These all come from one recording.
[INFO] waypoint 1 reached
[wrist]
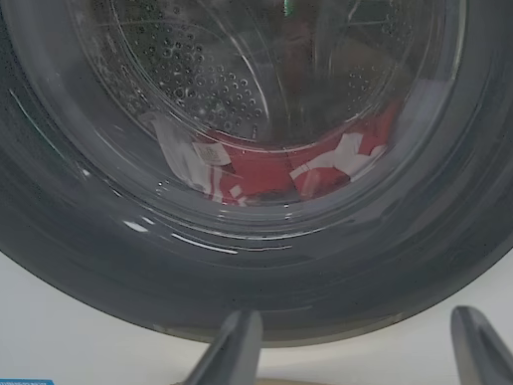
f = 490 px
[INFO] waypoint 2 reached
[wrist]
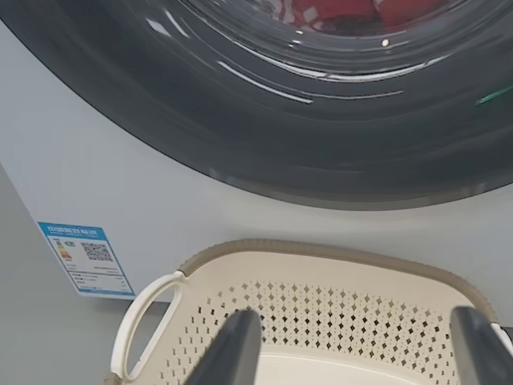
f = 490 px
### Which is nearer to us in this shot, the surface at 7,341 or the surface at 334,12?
The surface at 334,12 is closest.

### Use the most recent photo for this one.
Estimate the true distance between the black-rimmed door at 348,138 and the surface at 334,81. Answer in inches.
Close to 1.5 in.

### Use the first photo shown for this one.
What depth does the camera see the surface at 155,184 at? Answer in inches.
Roughly 15.5 in from the viewpoint.

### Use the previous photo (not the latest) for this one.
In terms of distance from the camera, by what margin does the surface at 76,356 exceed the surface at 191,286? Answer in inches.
Around 3.9 in deeper.

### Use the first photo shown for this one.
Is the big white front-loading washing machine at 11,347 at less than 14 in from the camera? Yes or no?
no

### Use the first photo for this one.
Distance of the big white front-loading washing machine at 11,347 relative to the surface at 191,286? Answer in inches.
roughly 8.2 in

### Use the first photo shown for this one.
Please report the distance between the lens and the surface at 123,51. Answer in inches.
The camera is 15.9 in from the surface at 123,51.

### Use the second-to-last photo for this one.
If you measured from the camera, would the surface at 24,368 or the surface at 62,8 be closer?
Should be the surface at 62,8.

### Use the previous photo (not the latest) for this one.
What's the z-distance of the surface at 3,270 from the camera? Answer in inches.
Close to 16.5 in.

